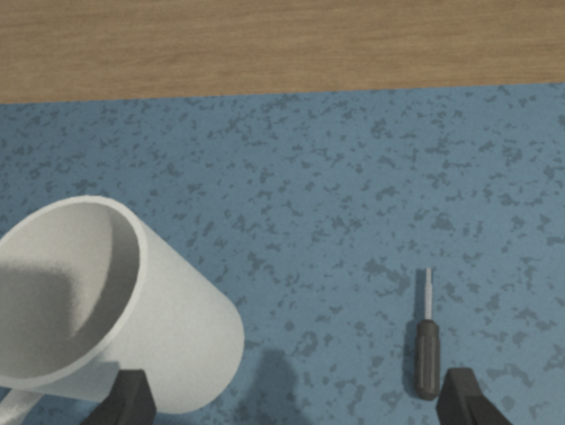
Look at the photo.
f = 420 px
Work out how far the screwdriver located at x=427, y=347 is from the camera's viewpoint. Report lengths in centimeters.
roughly 21.1cm
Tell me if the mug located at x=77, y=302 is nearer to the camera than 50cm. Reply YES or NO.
YES
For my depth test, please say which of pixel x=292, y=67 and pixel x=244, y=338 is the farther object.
pixel x=292, y=67
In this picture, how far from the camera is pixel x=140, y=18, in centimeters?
roughly 210.8cm
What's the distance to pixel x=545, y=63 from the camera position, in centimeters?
roughly 140.3cm
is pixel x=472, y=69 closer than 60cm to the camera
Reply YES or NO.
NO
